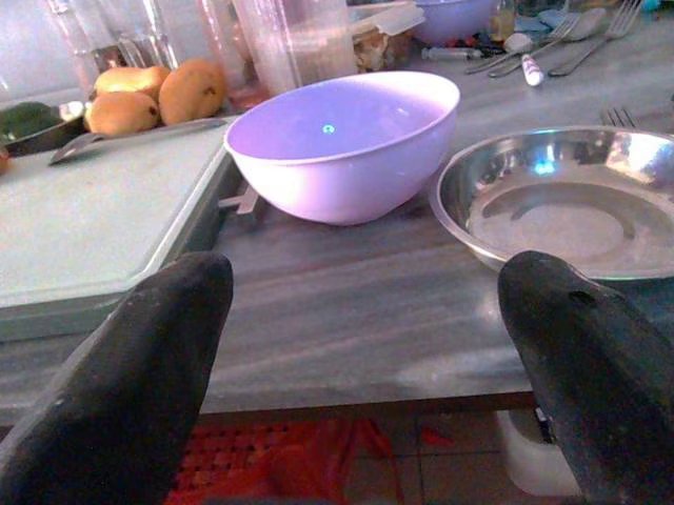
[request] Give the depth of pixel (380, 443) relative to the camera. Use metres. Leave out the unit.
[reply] 0.811
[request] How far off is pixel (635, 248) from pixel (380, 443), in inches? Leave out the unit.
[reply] 28.2
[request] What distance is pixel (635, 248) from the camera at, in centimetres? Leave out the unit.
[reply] 19.9
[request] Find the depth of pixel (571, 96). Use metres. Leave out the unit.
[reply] 0.358
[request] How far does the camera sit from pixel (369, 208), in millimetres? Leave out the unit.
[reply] 231
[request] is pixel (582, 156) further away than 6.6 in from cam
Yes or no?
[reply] yes
